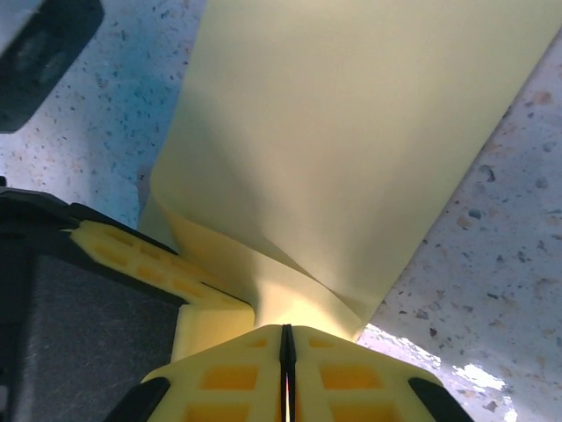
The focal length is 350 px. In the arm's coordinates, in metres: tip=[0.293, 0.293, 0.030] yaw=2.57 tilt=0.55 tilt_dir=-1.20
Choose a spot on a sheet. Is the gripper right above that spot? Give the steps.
Sheet: at (351, 114)
Spot straight below the gripper: (316, 311)
Gap right in the image ~ 0.011 m
Gap up in the image ~ 0.062 m
Image right, in the arm's axes = (cos(yaw), sin(yaw)) = (cos(2.57), sin(2.57)) = (-0.841, 0.541)
Image up, in the arm's axes = (-sin(yaw), cos(yaw)) = (-0.541, -0.841)
Move = gap right * image right + gap up * image up = 0.011 * (-0.841, 0.541) + 0.062 * (-0.541, -0.841) = (-0.043, -0.046) m
New position = tip + move = (0.293, 0.293) + (-0.043, -0.046) = (0.250, 0.247) m
Distance to move = sqrt((-0.043)**2 + (-0.046)**2) = 0.063 m
Lined up (within 0.02 m)? 0.063 >= 0.02, so no
